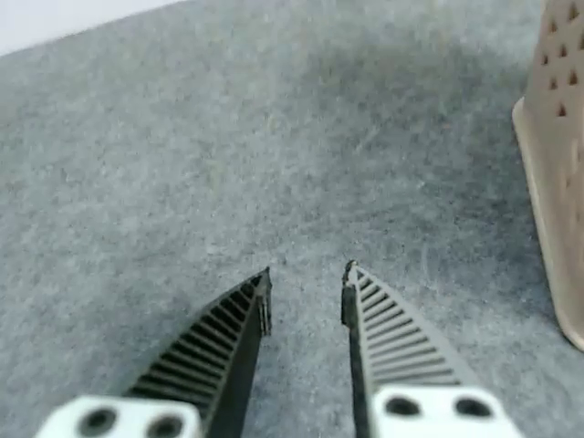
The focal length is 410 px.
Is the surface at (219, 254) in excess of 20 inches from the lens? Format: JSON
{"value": false}
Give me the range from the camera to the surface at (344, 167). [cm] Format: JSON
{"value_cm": 23.7}
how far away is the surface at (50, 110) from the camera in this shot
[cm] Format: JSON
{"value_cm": 36.0}
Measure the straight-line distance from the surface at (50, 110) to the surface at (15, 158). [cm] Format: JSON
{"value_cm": 5.4}
